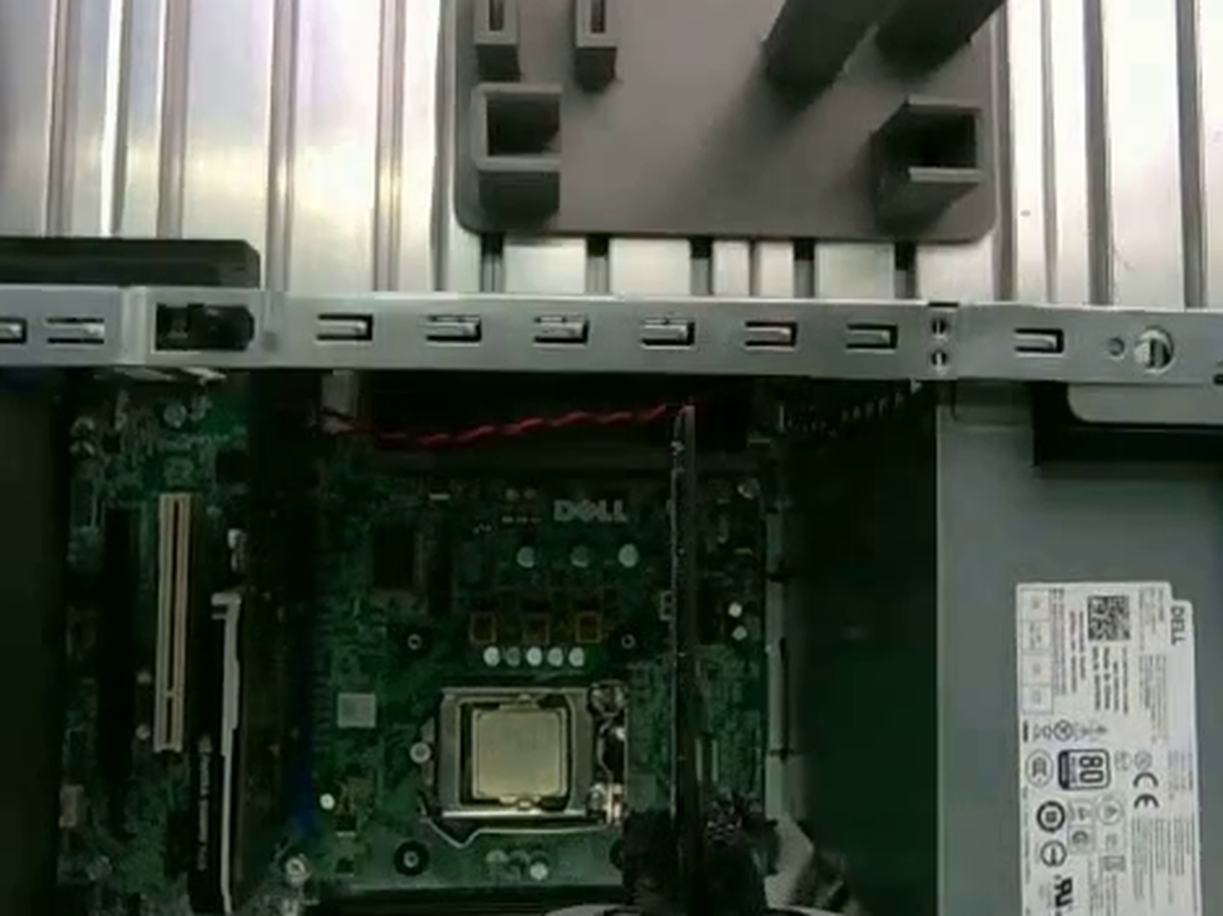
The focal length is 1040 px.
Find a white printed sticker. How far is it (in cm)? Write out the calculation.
Position in the image: (1107, 651)
Opposite edges: (1018, 758), (1195, 754)
Apparent size = √((1195 − 1018)² + (758 − 754)²) = 177 px
Physical size ≈ 4.2 cm
Depth = focal length × physical size / apparent size = 1040 × 4.2 / 177 = 24.7 cm
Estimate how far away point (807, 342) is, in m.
0.219
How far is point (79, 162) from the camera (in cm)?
37.4
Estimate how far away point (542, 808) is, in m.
0.356
